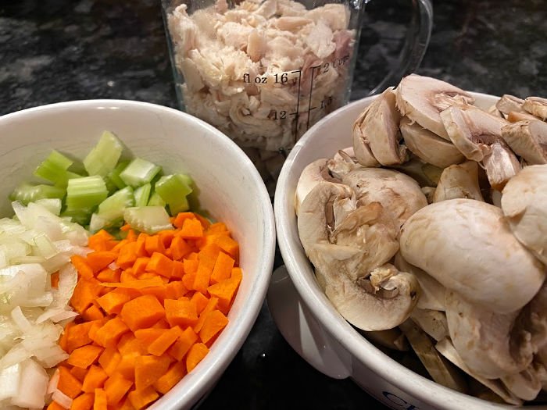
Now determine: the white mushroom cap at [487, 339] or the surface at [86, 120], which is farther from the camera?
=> The surface at [86, 120]
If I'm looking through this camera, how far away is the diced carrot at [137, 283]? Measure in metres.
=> 0.319 metres
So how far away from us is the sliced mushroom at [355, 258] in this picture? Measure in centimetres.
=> 28.8 centimetres
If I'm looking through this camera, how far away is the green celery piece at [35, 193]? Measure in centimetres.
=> 37.3 centimetres
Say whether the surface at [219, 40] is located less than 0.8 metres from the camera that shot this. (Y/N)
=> Y
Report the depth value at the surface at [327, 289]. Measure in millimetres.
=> 299 millimetres
